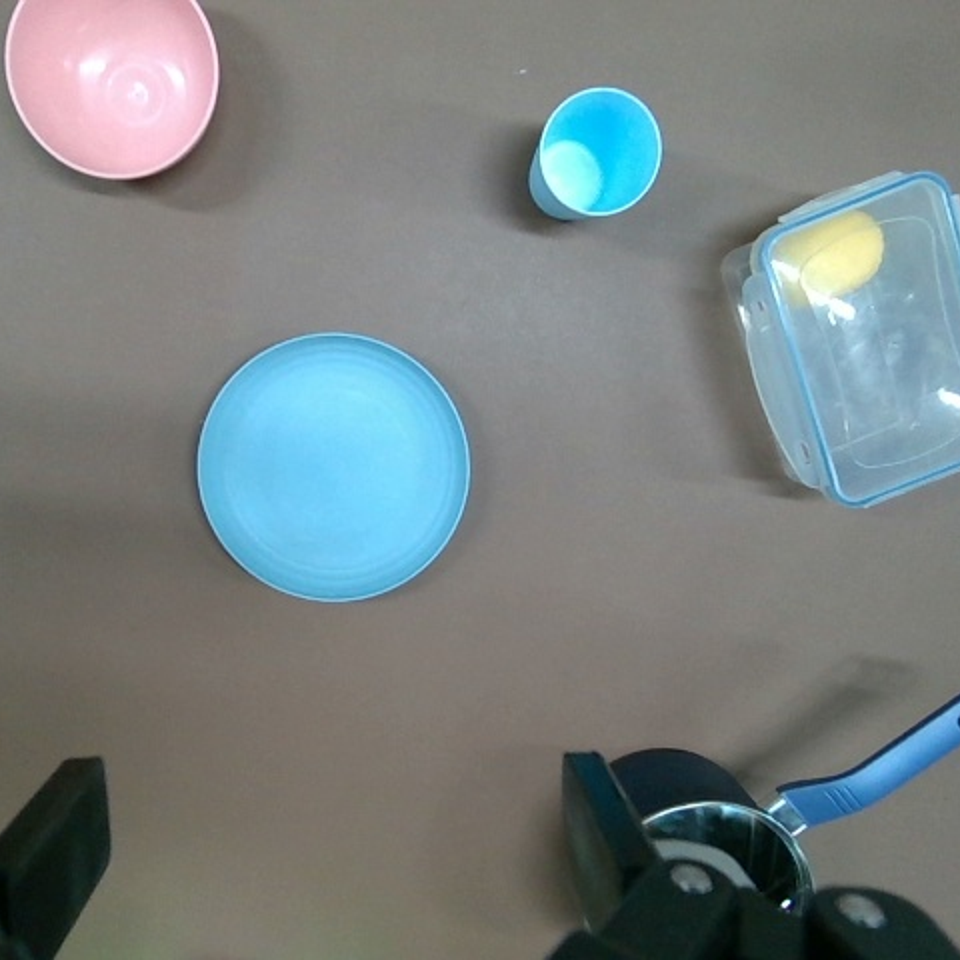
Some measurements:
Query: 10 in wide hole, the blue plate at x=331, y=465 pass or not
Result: yes
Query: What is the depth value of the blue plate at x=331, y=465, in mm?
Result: 586
